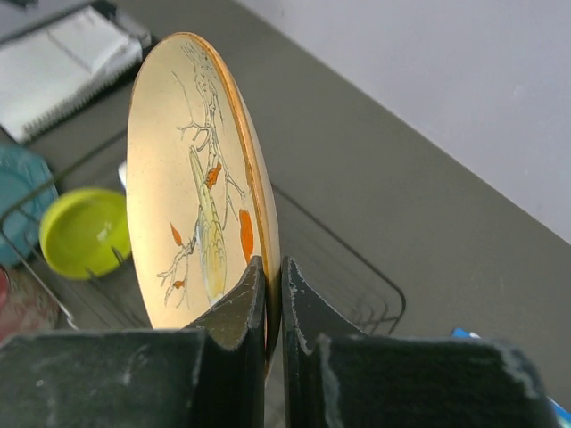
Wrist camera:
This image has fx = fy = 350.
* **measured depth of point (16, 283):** 409mm
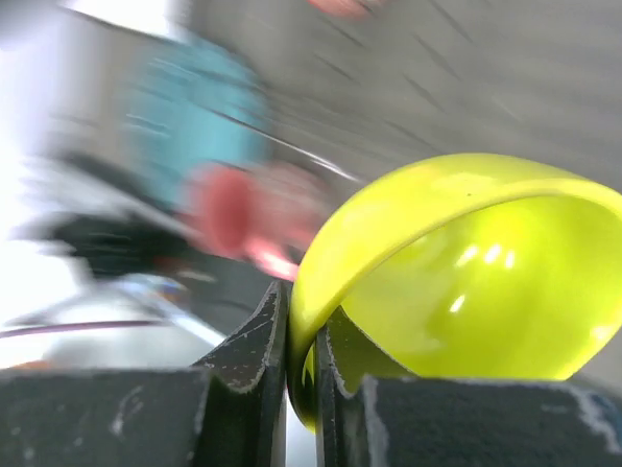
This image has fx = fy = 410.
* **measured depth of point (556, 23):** 320mm
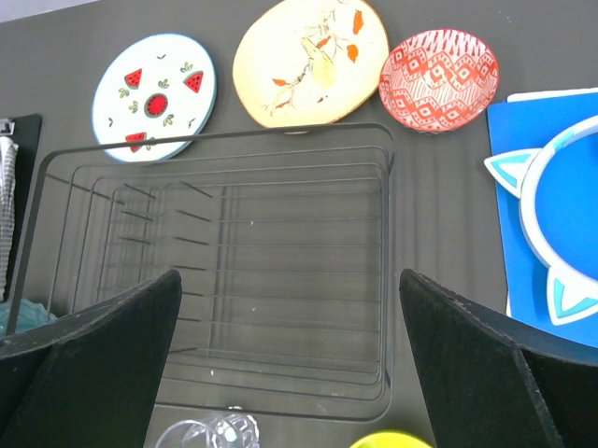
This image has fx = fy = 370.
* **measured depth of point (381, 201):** 422mm
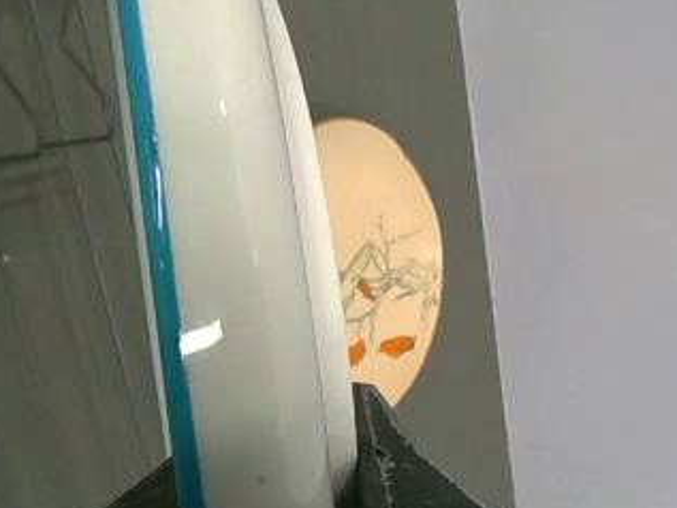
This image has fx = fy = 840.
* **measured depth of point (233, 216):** 72mm
